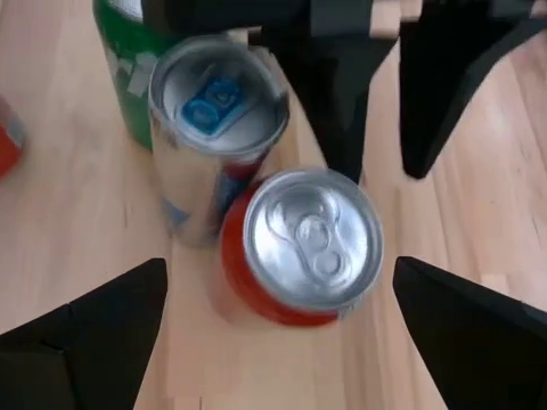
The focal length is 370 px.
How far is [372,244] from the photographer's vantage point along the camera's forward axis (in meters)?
0.14

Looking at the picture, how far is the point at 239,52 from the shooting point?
14.3 cm

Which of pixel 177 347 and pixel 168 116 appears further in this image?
pixel 177 347

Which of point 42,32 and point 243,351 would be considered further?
point 42,32

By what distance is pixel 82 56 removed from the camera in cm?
27.4

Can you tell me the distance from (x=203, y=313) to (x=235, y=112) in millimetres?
147

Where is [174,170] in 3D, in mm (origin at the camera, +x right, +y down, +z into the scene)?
(-41, -14, 151)

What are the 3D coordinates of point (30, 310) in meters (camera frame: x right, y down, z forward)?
(-0.147, 0.064, 0.212)

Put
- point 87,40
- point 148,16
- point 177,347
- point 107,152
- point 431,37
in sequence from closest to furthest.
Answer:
1. point 148,16
2. point 431,37
3. point 177,347
4. point 107,152
5. point 87,40

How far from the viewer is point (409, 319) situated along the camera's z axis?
0.330 ft

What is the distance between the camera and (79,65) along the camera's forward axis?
271mm

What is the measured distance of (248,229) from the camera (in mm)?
133

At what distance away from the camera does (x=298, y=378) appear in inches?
9.26

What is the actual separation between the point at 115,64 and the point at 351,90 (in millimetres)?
118

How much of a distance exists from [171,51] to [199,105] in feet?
0.08

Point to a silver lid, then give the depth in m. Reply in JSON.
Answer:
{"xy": [304, 246], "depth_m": 0.136}

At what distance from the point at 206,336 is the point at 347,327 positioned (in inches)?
3.73

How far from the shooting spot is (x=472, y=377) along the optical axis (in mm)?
77
